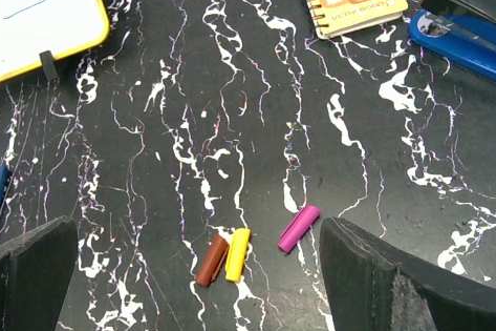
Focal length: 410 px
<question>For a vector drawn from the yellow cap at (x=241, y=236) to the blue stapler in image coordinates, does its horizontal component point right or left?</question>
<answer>right</answer>
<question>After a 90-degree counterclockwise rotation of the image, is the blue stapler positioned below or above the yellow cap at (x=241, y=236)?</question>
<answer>above</answer>
